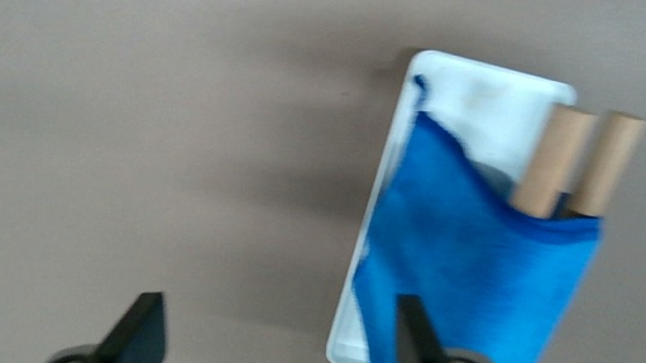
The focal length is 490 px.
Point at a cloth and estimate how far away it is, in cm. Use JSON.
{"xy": [496, 271], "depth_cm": 20.9}
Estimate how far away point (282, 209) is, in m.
0.34
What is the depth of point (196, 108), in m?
0.32
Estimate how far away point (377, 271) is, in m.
0.29
